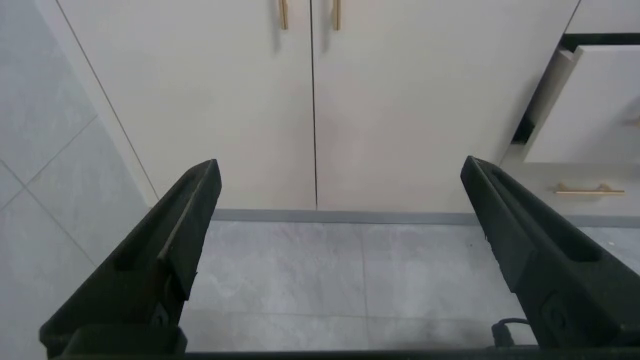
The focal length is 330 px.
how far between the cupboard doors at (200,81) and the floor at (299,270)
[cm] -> 52.3 cm
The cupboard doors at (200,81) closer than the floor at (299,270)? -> Yes
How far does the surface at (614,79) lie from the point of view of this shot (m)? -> 0.549 m
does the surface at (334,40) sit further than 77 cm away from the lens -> No
